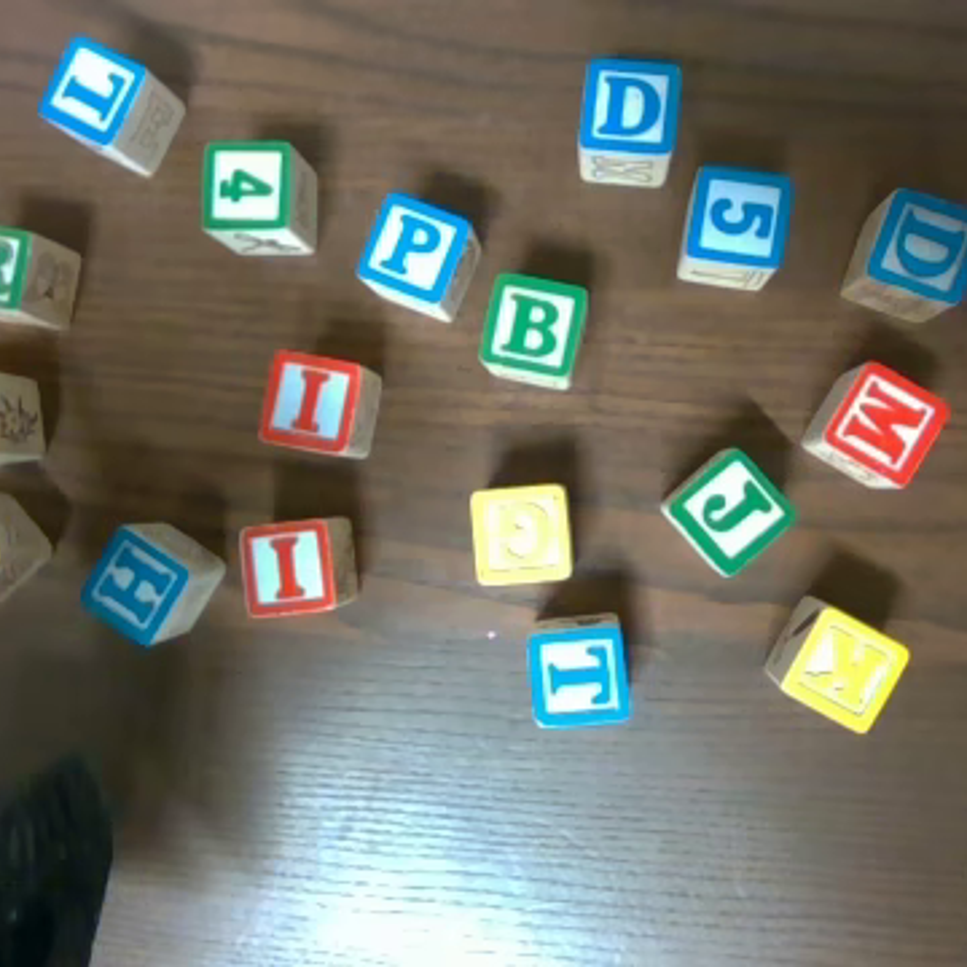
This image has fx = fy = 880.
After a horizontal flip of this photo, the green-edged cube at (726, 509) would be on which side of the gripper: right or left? left
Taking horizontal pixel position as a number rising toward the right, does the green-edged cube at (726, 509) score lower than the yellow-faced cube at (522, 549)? no
